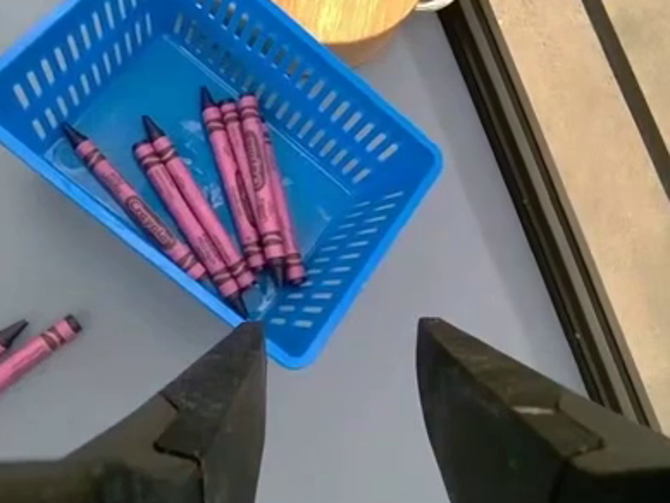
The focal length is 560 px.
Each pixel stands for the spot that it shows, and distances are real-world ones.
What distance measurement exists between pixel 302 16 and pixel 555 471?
23.8cm

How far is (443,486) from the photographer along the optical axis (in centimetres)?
27.4

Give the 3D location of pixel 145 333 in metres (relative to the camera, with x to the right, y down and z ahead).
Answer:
(-0.083, 0.036, 0.238)

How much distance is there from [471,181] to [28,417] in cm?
24.6

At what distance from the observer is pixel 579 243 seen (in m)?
0.31

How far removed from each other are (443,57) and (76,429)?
27.0 centimetres

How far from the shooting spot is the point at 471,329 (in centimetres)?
29.7

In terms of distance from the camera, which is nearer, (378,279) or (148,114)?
(148,114)

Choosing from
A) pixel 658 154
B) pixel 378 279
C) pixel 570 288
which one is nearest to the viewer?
pixel 378 279

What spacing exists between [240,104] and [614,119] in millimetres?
1515

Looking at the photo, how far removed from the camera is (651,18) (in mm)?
1678

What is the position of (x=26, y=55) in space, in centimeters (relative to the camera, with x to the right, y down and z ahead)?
(-10.9, -6.9, 18.9)

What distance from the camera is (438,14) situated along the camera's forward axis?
32.9 centimetres

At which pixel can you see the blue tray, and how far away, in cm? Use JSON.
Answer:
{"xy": [366, 131], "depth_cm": 25.1}

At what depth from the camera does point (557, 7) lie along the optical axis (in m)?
1.54

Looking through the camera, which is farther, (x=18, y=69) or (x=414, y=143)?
(x=414, y=143)

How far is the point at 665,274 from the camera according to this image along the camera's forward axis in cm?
148.8

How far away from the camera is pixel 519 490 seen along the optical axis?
2.85 inches
